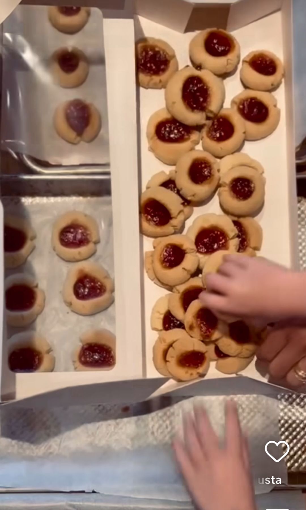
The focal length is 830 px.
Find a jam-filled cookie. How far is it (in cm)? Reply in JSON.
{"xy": [194, 95], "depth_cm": 72.4}
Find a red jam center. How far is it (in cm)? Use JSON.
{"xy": [78, 116], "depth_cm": 74.5}
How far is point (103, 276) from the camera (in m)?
0.72
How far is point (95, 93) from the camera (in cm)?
73.1
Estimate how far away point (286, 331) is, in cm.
65.4
